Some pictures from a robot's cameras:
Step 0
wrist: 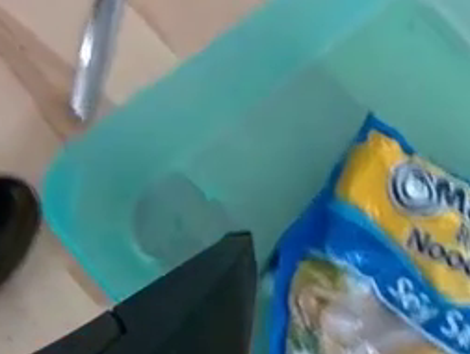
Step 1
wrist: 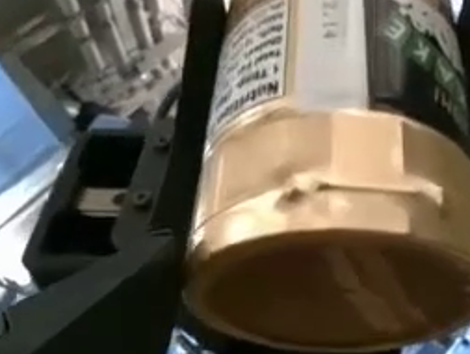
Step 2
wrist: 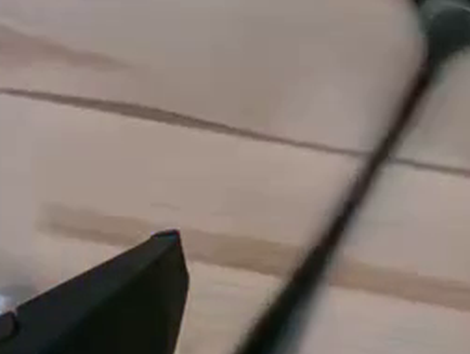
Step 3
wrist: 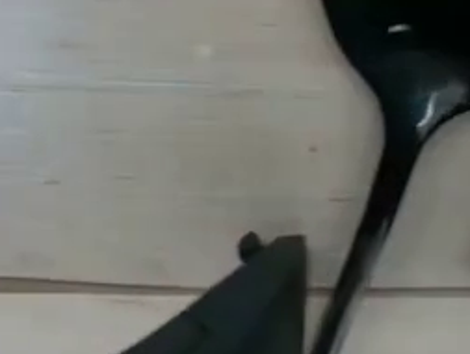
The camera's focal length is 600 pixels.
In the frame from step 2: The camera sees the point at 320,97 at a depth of 16.5cm.
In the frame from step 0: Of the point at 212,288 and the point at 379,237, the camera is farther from the point at 379,237.
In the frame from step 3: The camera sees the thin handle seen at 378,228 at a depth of 8.9cm.
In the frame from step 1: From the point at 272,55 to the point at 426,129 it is 3.4cm.
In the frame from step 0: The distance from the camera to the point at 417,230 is 21.3cm.
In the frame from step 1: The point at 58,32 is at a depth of 302.5cm.
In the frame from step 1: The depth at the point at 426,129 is 10.5cm.
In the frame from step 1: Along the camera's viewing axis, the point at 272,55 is 11.9cm out.
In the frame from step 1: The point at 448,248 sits 9.7cm from the camera.
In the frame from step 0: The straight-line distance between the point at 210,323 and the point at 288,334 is 12.6cm.
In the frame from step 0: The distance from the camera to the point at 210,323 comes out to 8.3cm.
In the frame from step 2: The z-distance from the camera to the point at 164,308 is 10.0cm.
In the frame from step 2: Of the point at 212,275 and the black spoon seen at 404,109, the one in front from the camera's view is the black spoon seen at 404,109.
